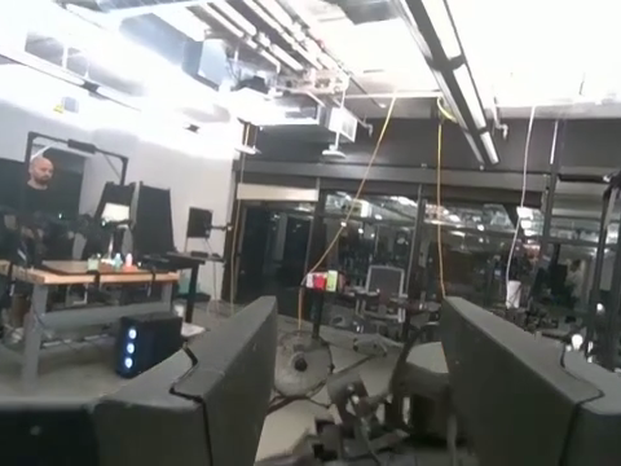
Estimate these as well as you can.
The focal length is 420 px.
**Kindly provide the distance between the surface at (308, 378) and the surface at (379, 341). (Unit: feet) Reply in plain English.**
Going straight from the surface at (308, 378) to the surface at (379, 341) covers 6.2 ft.

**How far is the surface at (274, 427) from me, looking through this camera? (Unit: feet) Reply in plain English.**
In camera coordinates, the surface at (274, 427) has a depth of 9.6 ft.

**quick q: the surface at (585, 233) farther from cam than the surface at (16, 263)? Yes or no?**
yes

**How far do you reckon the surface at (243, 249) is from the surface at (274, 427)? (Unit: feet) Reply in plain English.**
The actual distance between the surface at (243, 249) and the surface at (274, 427) is close to 9.7 ft.

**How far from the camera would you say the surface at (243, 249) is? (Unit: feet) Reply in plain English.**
The range from the camera to the surface at (243, 249) is 18.3 ft.

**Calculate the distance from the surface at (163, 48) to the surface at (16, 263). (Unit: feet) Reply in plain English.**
Taking depth into account, the surface at (163, 48) and the surface at (16, 263) are 6.8 ft apart.

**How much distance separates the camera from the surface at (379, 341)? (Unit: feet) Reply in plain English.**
The camera is separated from the surface at (379, 341) by 16.5 ft.

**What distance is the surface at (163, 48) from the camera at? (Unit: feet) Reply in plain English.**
Looking through the camera, the surface at (163, 48) is about 11.7 ft away.

